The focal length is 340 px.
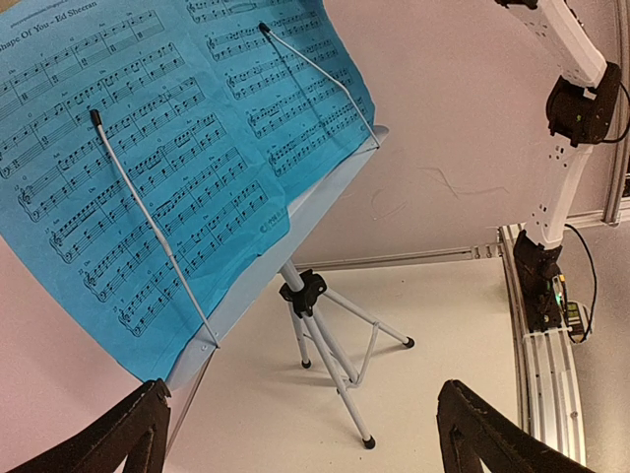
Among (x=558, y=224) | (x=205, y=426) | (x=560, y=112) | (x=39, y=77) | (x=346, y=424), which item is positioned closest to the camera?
(x=39, y=77)

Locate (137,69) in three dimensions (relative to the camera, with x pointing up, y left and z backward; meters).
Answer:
(0.122, 0.128, -0.212)

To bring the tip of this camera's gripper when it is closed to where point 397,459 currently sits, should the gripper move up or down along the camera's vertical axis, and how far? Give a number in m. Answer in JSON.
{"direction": "down", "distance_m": 0.336}

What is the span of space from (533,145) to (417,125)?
25.7cm

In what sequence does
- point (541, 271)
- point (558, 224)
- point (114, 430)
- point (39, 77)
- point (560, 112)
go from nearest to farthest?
point (114, 430), point (39, 77), point (560, 112), point (558, 224), point (541, 271)

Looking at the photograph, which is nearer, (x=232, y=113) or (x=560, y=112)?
(x=232, y=113)

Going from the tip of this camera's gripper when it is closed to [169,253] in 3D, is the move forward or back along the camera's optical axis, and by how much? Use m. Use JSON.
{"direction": "forward", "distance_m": 0.134}

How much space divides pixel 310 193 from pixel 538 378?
515 mm

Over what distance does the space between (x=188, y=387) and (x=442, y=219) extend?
74.7 centimetres

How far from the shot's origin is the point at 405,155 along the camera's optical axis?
0.67 m

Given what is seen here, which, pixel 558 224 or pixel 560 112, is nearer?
pixel 560 112

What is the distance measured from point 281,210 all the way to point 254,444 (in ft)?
1.73

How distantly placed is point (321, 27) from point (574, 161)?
0.40 metres

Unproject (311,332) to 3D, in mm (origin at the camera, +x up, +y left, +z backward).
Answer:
(-137, -7, -435)

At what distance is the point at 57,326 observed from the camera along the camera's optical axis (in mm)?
484

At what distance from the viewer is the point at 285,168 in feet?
1.05

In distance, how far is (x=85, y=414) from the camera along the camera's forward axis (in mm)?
488

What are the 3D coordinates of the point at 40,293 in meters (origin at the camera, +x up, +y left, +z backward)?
(-0.113, 0.480, -0.466)

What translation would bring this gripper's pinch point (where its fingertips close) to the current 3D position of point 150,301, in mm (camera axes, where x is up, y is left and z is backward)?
(1, 113, -129)

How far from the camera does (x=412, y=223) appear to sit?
779mm

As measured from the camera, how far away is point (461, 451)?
76 mm

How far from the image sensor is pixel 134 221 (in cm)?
21.8

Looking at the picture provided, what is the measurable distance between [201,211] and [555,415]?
0.61m

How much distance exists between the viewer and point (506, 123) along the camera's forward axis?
22.21 inches

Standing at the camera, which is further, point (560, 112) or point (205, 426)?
point (205, 426)

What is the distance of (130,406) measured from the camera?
2.82 inches

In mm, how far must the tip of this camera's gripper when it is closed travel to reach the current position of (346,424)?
556
